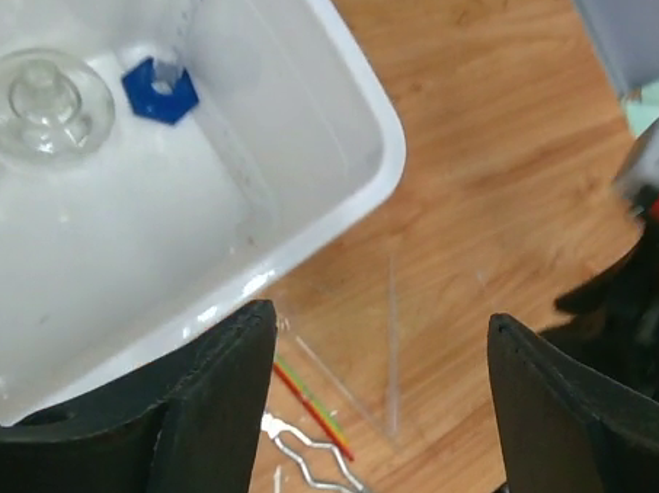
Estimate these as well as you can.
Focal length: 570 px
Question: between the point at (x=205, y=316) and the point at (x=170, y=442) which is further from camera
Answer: point at (x=205, y=316)

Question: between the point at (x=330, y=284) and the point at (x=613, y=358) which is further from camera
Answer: point at (x=330, y=284)

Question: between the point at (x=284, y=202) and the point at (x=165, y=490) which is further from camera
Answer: point at (x=284, y=202)

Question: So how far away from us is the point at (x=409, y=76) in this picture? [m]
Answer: 0.552

